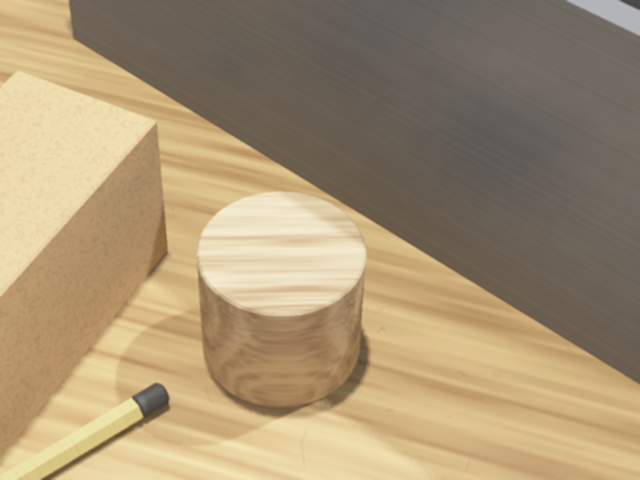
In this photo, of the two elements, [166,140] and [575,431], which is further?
[166,140]

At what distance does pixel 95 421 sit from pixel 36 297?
4.2 centimetres

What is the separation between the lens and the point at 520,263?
41.4 cm

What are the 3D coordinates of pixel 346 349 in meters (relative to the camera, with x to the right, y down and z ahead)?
(0.008, 0.032, 0.395)

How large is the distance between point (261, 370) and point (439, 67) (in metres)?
0.10

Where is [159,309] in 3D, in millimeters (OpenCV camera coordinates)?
(-51, 22, 425)

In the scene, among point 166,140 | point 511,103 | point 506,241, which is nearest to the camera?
point 511,103

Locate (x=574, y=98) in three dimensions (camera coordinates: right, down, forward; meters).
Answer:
(0.069, -0.038, 0.360)

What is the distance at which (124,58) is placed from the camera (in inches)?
19.75

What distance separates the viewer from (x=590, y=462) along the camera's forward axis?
0.39 meters

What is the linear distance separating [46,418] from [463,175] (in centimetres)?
14.5

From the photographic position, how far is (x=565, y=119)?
0.37m

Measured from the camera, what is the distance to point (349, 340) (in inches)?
15.50

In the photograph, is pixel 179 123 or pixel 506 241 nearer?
pixel 506 241

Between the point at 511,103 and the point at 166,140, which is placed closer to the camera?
the point at 511,103

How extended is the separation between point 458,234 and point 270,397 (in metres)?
0.08

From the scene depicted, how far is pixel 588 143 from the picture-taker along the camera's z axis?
14.42 inches

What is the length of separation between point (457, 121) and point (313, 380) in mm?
88

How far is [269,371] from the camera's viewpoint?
0.39 metres

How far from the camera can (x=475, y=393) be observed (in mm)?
405

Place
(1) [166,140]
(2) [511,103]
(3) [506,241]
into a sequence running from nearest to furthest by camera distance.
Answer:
(2) [511,103] < (3) [506,241] < (1) [166,140]

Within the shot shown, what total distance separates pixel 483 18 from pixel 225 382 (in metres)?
0.13

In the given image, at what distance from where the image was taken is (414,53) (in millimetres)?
393
